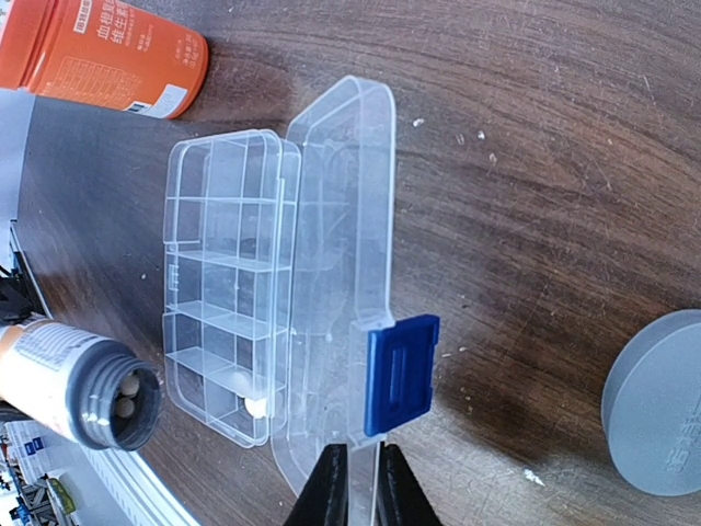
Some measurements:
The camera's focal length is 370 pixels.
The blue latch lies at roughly 7.7 centimeters from the camera.
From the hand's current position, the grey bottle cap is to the right.
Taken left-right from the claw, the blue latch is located 0.8 centimeters right.
